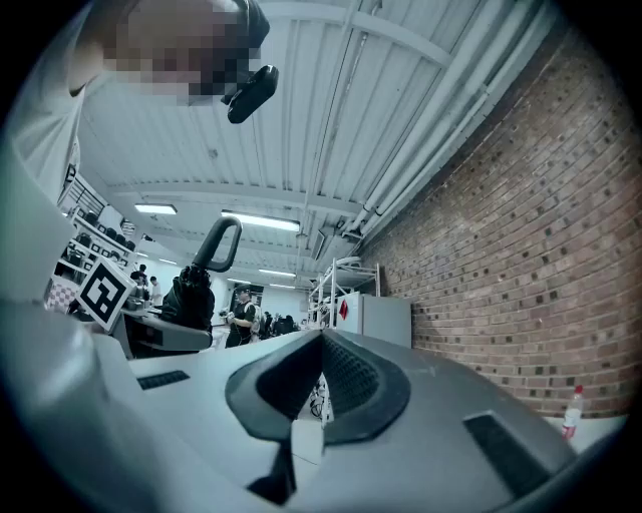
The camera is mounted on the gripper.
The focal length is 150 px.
Question: Find the real distance, not the image one, between the surface at (328, 203) and the surface at (356, 303). A rough figure will do. Tell me briefly.
Answer: About 1.5 m.

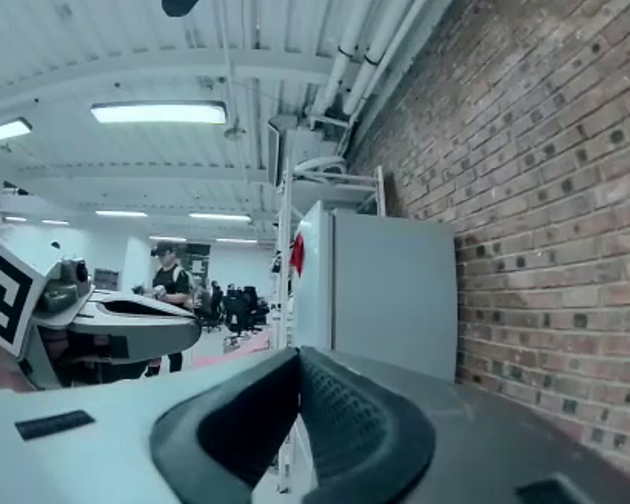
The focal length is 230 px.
Question: Find the real distance, not the image one, between the surface at (371, 151) and the surface at (331, 168). A rough figure will do. Tell me briefly.
Answer: About 0.5 m.

